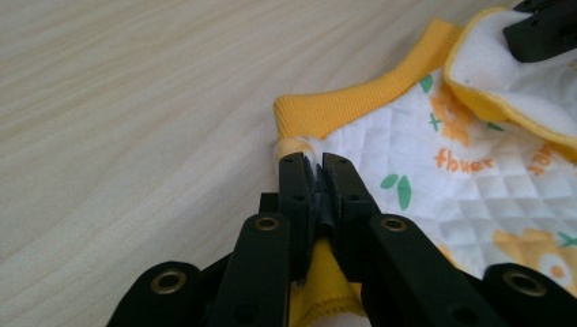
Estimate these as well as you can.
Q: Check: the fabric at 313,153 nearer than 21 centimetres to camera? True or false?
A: true
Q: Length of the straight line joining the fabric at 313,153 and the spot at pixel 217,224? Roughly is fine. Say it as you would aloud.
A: five centimetres
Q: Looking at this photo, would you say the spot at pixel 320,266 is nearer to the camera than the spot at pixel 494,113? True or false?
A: true
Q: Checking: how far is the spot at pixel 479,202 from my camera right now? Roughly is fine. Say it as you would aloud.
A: thirteen centimetres
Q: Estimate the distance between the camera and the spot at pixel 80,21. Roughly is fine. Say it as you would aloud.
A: sixteen centimetres
